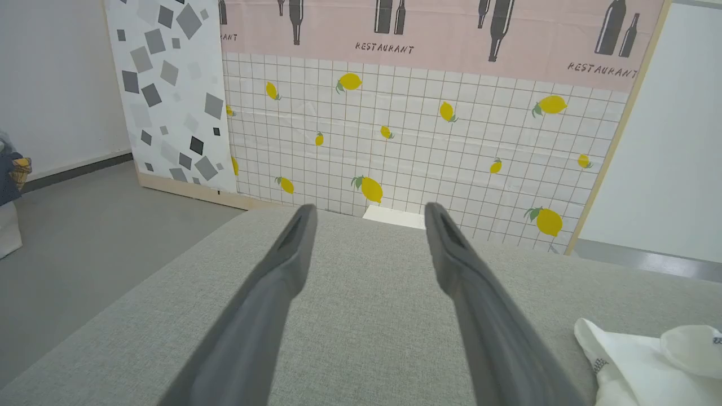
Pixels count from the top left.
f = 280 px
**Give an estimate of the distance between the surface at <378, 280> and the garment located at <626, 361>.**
Taking depth into account, the surface at <378, 280> and the garment located at <626, 361> are 24.9 cm apart.

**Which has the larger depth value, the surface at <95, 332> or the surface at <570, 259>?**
Looking at the surface at <95, 332> and the surface at <570, 259>, the one further back is the surface at <570, 259>.

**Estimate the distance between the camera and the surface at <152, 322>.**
The surface at <152, 322> is at a depth of 26.7 cm.

